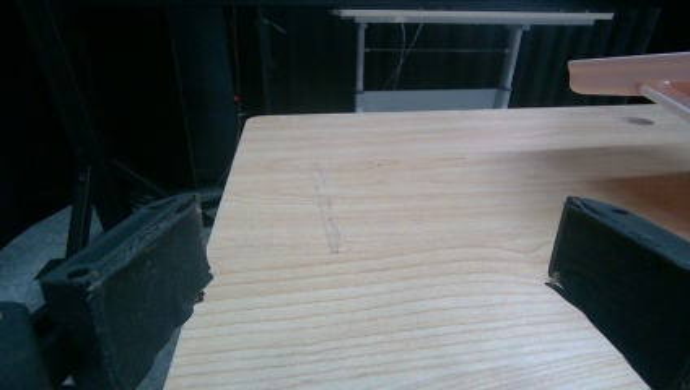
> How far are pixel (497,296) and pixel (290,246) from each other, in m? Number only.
0.122
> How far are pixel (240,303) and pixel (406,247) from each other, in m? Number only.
0.103
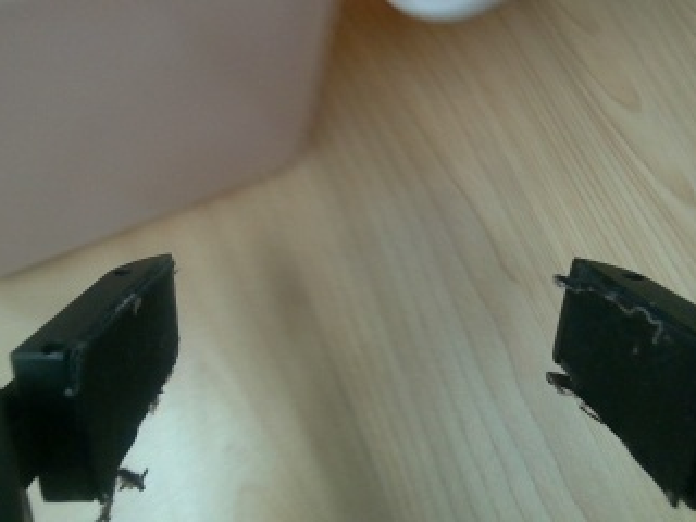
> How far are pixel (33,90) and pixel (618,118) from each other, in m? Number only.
0.227
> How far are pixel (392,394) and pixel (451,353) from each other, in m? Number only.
0.028
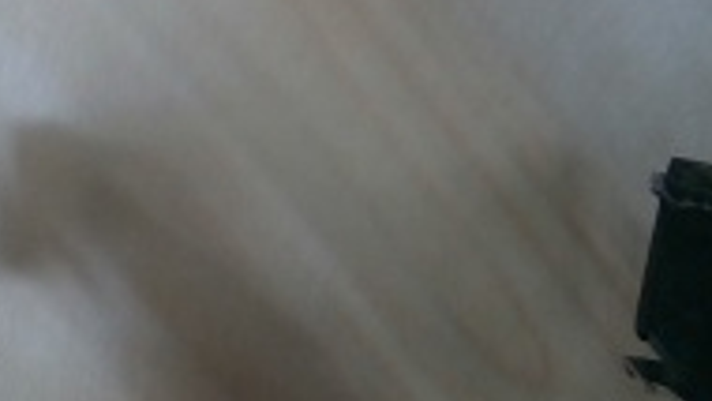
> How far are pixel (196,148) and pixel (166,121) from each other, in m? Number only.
0.005
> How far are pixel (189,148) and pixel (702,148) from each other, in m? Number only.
0.069
